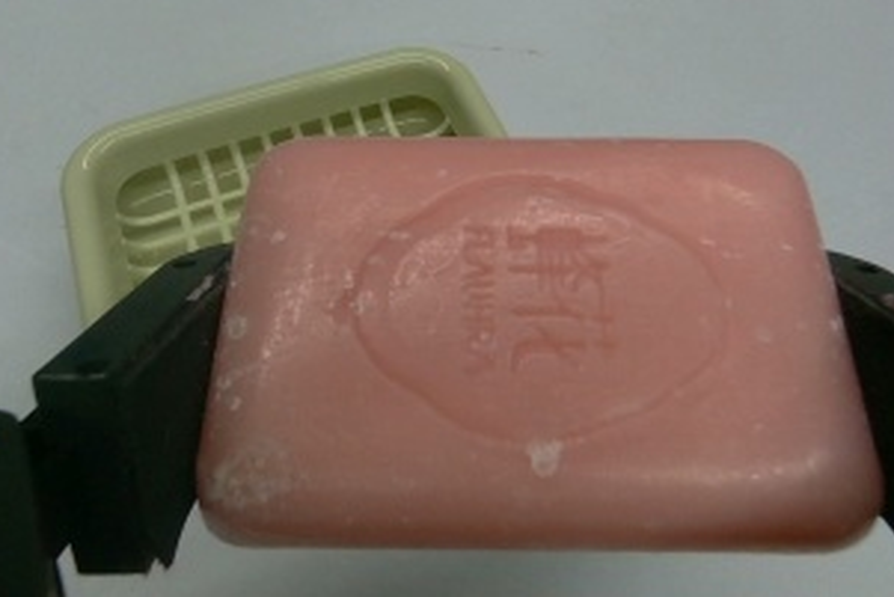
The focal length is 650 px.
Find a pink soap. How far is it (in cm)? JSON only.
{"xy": [533, 366], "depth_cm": 6.4}
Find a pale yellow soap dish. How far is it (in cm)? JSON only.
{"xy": [158, 170], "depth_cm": 19.1}
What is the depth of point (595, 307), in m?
0.066
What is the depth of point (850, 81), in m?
0.257
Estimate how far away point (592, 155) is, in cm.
7.5
